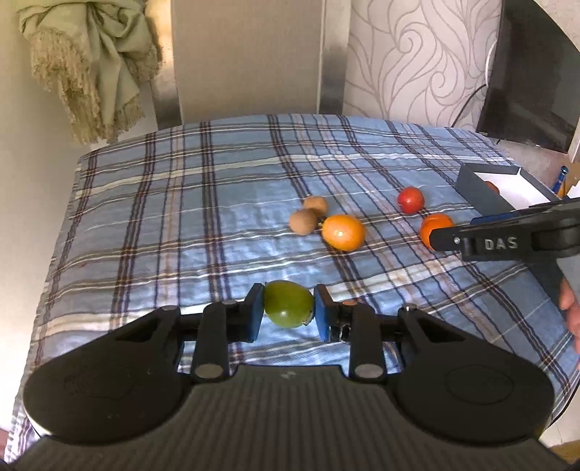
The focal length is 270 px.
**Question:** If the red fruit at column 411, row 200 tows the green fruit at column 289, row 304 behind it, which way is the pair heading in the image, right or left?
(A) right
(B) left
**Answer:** (A) right

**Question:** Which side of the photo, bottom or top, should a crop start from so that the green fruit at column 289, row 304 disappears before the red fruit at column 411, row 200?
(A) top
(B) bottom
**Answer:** (B) bottom

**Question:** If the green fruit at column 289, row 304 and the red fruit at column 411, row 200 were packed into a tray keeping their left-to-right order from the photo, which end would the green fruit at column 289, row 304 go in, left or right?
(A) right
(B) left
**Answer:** (B) left

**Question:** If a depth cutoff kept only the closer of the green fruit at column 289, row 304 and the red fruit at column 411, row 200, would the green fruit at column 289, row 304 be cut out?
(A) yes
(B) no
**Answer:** (B) no

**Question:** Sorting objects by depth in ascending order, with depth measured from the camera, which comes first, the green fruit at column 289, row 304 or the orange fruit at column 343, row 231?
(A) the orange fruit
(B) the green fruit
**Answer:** (B) the green fruit

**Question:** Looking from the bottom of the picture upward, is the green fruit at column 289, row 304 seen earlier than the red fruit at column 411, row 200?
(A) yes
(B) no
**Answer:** (A) yes

